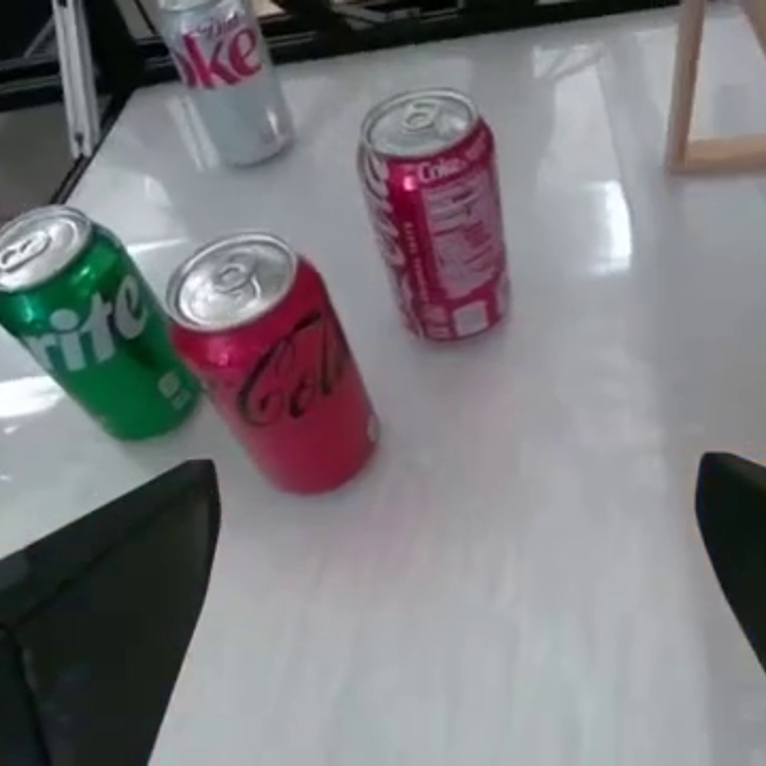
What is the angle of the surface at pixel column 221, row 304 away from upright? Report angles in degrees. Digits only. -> 86
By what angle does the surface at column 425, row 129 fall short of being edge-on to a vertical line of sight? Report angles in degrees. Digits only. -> 85
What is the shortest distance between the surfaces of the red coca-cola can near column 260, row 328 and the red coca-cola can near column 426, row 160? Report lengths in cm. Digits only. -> 5.7
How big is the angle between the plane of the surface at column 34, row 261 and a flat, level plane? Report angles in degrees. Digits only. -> 6
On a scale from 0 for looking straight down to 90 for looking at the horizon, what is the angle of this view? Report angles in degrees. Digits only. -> 40
